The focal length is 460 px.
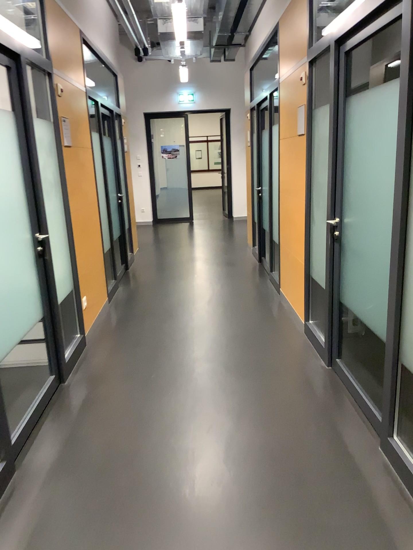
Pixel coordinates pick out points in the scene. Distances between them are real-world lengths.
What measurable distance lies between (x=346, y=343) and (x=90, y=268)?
2224 millimetres

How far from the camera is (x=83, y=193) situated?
396cm

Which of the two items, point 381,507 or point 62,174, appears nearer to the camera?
point 381,507

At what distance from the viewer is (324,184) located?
3.01 m

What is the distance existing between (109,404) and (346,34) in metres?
2.43

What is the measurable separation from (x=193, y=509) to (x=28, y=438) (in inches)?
41.3

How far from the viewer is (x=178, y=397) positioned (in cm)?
284

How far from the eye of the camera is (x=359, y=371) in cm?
294

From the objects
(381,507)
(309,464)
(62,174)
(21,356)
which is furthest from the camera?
(62,174)

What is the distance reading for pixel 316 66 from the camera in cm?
314

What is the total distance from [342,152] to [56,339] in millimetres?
2140

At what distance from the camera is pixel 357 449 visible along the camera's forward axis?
7.39 feet

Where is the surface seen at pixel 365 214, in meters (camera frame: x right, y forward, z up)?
(0.82, 2.37, 0.28)

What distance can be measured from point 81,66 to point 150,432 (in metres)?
3.28

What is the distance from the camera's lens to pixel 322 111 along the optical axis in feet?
10.2

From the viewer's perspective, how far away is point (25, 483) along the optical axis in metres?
2.13

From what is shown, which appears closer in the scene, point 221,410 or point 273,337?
point 221,410

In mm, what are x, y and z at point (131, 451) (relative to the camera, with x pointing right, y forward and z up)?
(-376, 2332, -923)

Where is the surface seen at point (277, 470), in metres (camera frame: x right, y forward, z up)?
(0.33, 2.14, -0.94)

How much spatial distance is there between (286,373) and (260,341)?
1.94 feet

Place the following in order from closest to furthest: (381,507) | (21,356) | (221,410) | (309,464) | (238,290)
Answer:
(381,507)
(309,464)
(221,410)
(21,356)
(238,290)

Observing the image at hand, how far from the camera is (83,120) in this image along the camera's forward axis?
4078mm

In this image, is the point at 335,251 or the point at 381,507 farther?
the point at 335,251
